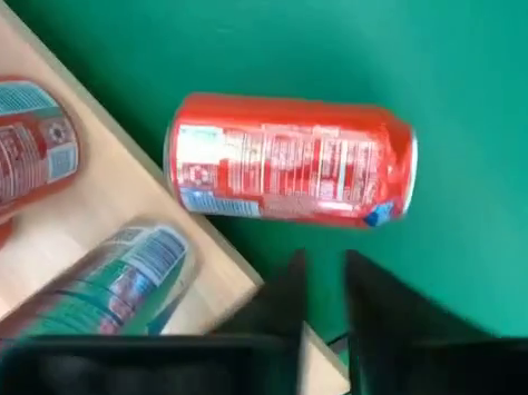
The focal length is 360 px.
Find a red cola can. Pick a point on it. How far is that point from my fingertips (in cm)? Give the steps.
Where the fingertips would meet: pixel (327, 265), depth: about 10.9 cm
Red cola can: pixel (281, 159), depth: about 13.8 cm
Forward = object depth - fingertip depth = 13.8 - 10.9 = 2.9 cm
Right of the fingertips: about -1.5 cm
Down from the fingertips: about -3.5 cm
Distance = sqrt(forward^2 + right^2 + down^2) = sqrt(2.9^2 + (-1.5)^2 + (-3.5)^2) = 4.8 cm
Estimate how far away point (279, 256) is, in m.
0.259
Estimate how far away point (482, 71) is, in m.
0.201
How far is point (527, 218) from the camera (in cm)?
22.8
